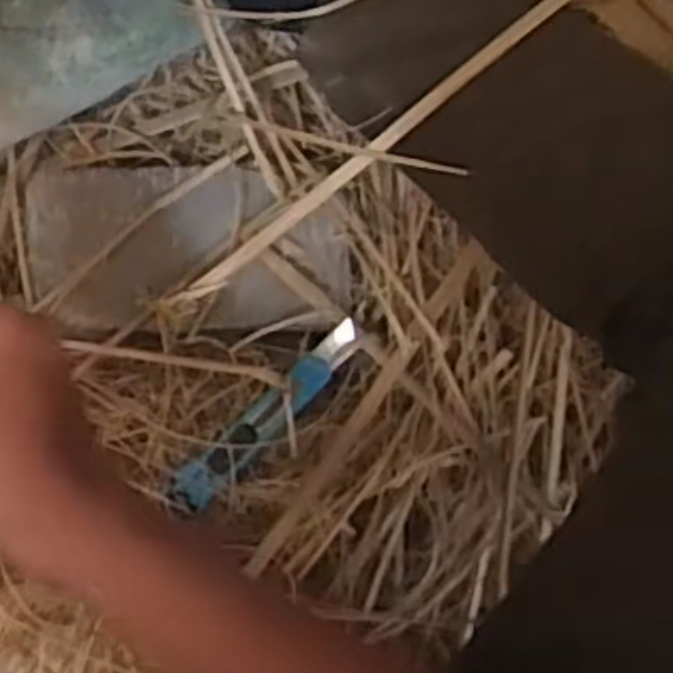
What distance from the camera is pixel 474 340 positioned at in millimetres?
645

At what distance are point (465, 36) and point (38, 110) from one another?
10.55 inches

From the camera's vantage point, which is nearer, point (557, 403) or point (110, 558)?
point (110, 558)

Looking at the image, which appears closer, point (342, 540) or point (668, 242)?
point (668, 242)

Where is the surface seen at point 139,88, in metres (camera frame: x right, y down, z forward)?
(-0.137, -0.172, 0.705)

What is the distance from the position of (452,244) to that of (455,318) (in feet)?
0.159

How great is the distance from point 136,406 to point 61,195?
147mm

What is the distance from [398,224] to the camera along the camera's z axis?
673 millimetres

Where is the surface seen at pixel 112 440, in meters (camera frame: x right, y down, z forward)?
(-0.145, 0.067, 0.672)

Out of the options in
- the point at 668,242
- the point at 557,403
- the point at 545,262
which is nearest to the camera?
the point at 668,242

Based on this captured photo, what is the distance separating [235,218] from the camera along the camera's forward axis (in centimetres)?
65.7

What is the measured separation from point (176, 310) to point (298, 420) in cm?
10.6

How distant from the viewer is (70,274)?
0.653 meters

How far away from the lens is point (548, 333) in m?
0.635

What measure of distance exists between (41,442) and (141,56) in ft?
1.032

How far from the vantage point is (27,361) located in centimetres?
43.7

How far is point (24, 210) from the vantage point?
0.667m

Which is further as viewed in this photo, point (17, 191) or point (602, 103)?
point (17, 191)

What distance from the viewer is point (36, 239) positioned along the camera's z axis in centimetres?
65.9

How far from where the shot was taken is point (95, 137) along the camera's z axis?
2.299ft

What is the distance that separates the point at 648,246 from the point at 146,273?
1.028ft

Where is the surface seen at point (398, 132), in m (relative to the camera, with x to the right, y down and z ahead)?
(0.033, -0.111, 0.568)

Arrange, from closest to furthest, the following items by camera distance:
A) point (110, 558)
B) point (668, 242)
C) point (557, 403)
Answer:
1. point (110, 558)
2. point (668, 242)
3. point (557, 403)
